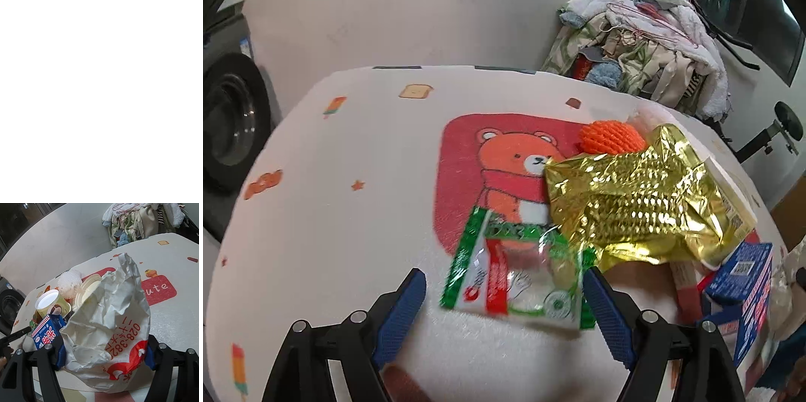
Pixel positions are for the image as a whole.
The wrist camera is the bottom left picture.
**Tell me how far it is between the carton located at (46, 333) and the white lid located at (88, 290).
A) 12.5 inches
B) 56.7 inches
C) 5.8 inches
D) 26.6 inches**
C

**How much more distant than the white lid located at (88, 290) is the point at (164, 230)?
A) 9.5 inches
B) 4.6 inches**
A

**If you stretched a string from the yellow cup located at (50, 305) straight to the point at (121, 225), how long would it be?
A) 76.5 inches
B) 34.8 inches
C) 51.6 inches**
B

